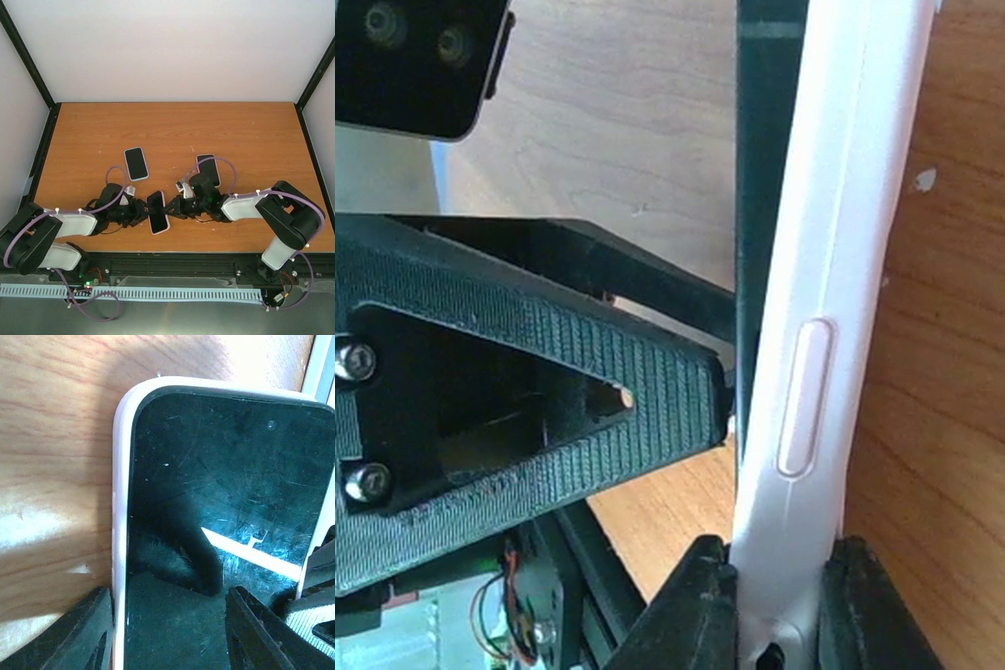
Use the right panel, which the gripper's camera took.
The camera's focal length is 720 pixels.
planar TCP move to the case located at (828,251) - Right by 0.5 centimeters; up by 4.4 centimeters
